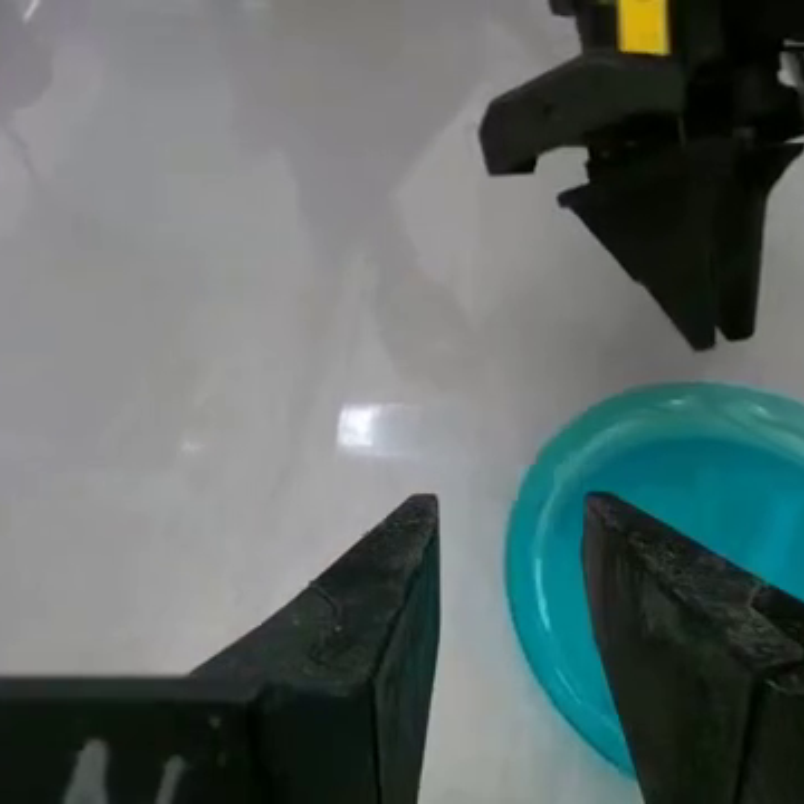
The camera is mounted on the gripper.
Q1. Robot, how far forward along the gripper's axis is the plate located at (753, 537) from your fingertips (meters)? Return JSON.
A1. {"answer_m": 0.144}

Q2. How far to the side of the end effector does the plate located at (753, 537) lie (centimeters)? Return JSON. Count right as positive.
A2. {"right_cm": 10.6}

